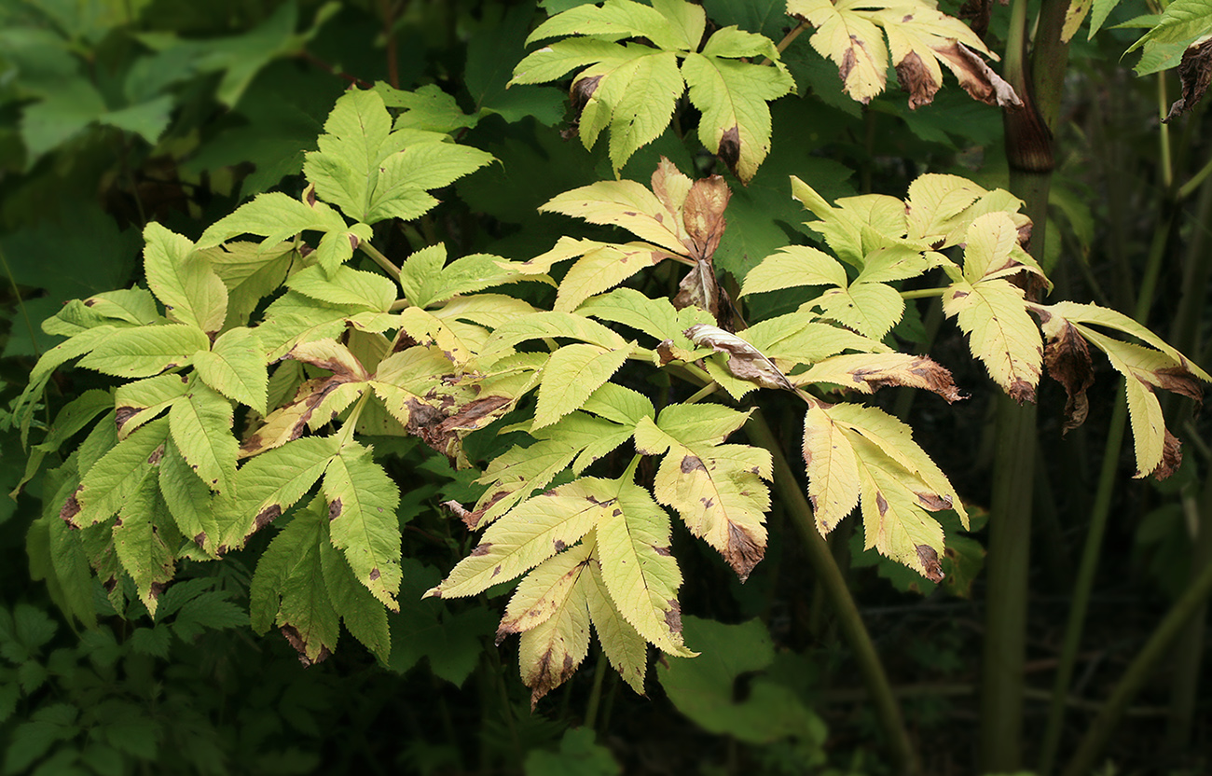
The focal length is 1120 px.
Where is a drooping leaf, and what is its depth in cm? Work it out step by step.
Location: (529, 536)
Edge pixels: (427, 594), (611, 485)
Size in the image = √((611 - 427)² + (594 - 485)²) = 214 px
Physical size ≈ 10.0 cm
Depth = focal length × physical size / size in the image = 1120 × 10.0 / 214 = 52.3 cm
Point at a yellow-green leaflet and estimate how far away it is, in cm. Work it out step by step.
Location: (364, 520)
Edge pixels: (346, 447), (388, 607)
Size in the image = √((388 - 346)² + (607 - 447)²) = 165 px
Physical size ≈ 8.1 cm
Depth = focal length × physical size / size in the image = 1120 × 8.1 / 165 = 55.0 cm
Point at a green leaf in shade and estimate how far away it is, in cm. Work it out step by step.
Location: (296, 588)
Edge pixels: (296, 513), (304, 663)
Size in the image = √((304 - 296)² + (663 - 513)²) = 150 px
Physical size ≈ 7.6 cm
Depth = focal length × physical size / size in the image = 1120 × 7.6 / 150 = 56.7 cm
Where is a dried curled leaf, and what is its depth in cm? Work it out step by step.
Location: (739, 356)
Edge pixels: (691, 326), (794, 389)
Size in the image = √((794 - 691)² + (389 - 326)²) = 121 px
Physical size ≈ 6.0 cm
Depth = focal length × physical size / size in the image = 1120 × 6.0 / 121 = 55.5 cm
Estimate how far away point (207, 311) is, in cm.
61.1
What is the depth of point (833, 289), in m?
0.623
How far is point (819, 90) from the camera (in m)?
0.716
